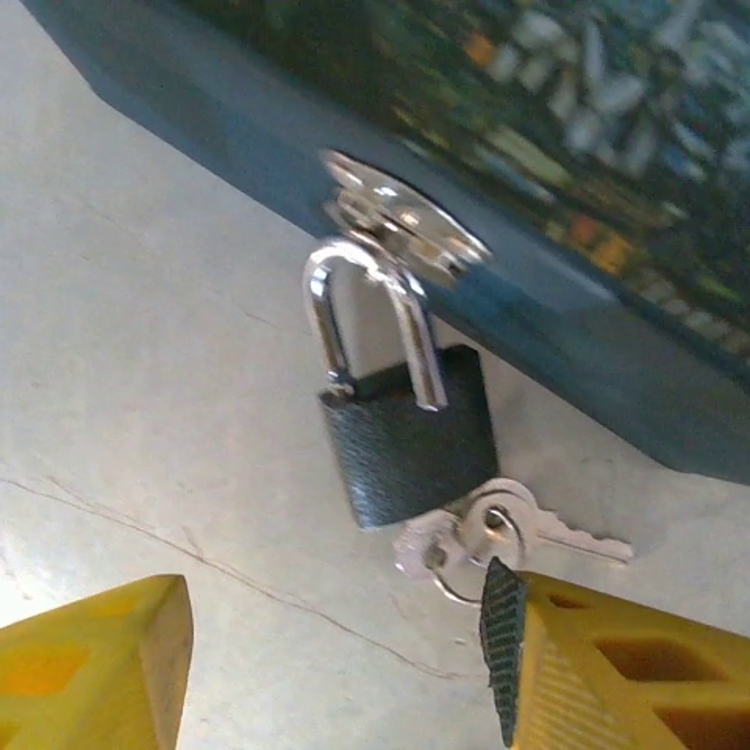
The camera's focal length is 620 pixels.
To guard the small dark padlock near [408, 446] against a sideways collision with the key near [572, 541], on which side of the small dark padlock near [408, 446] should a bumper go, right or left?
right
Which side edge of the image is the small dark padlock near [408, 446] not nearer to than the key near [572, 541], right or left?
right
